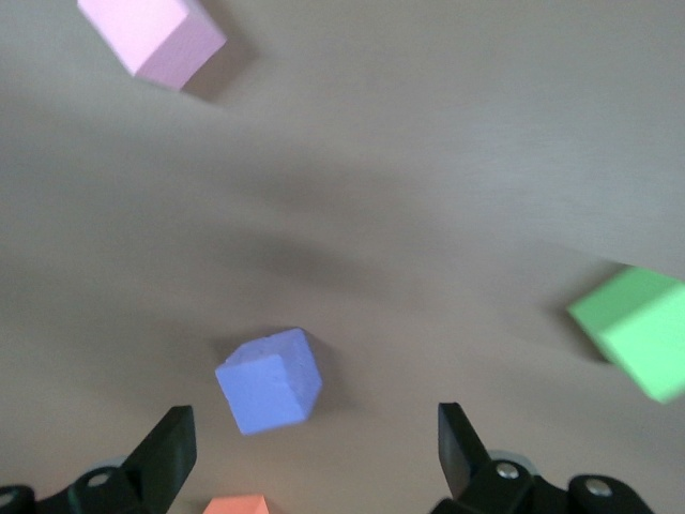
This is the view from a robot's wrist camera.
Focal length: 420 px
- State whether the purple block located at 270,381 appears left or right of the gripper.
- Left.
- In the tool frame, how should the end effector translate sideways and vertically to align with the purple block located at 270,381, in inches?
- Left 1.8in / down 2.1in.
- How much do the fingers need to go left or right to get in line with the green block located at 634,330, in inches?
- Right 8.0in.
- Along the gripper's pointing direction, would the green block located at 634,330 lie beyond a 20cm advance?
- No.
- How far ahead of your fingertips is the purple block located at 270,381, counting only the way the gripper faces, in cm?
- 15.1cm.
